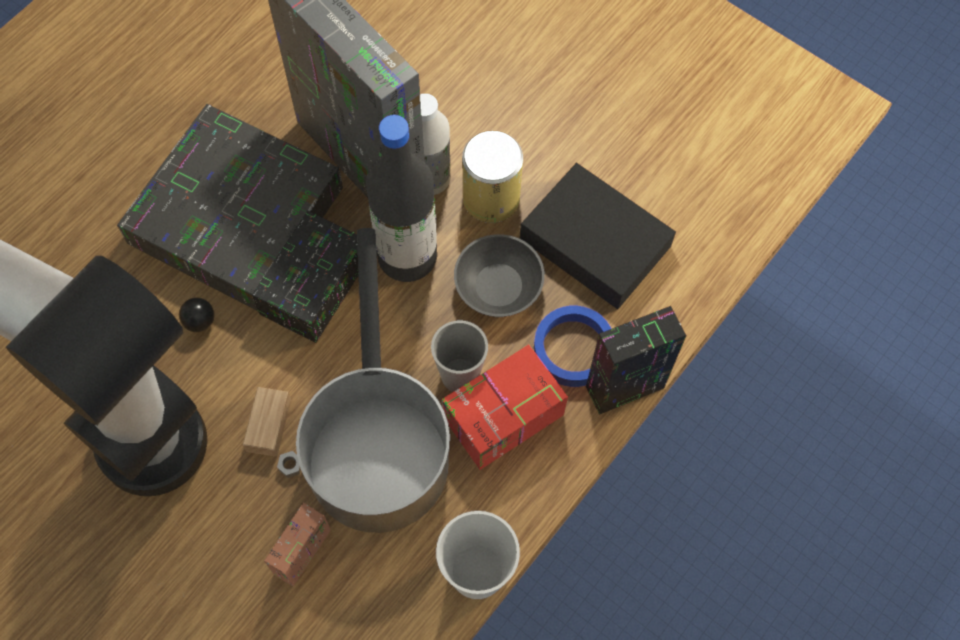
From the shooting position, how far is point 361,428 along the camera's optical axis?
1.47 m

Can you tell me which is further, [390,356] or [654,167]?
[654,167]

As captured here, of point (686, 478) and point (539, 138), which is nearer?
point (539, 138)

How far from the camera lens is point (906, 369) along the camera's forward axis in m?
2.41

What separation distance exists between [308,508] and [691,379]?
47.44 inches

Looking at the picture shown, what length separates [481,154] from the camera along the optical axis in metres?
1.49

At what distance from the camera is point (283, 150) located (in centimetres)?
156.0

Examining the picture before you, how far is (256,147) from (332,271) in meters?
0.21

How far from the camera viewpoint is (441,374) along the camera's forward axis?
4.733ft

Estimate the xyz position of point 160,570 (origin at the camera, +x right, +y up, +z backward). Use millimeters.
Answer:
(-364, -285, -1403)

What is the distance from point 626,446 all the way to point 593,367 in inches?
37.66

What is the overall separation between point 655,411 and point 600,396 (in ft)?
3.15

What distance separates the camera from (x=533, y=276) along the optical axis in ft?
5.03

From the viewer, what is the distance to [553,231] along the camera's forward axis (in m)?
1.53

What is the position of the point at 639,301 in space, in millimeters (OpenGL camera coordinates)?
(199, 23, -1539)

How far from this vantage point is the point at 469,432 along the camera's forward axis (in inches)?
55.17
